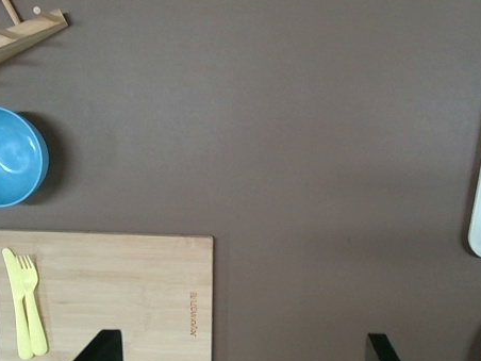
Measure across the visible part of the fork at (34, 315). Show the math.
True size ≈ 15.3 cm
Edge pixels: (25, 255), (41, 354)
Size in pixels = √((41 - 25)² + (354 - 255)²) = 100 px
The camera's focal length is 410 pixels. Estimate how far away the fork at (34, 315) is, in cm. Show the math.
Distance from the camera = focal length · true size / size in pixels = 410 · 15.3 / 100 = 62.7 cm
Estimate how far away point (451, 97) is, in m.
0.588
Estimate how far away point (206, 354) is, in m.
0.627
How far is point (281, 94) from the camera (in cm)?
58.6
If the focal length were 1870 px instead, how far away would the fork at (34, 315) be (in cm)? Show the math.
Distance from the camera = focal length · true size / size in pixels = 1870 · 15.3 / 100 = 286.1 cm
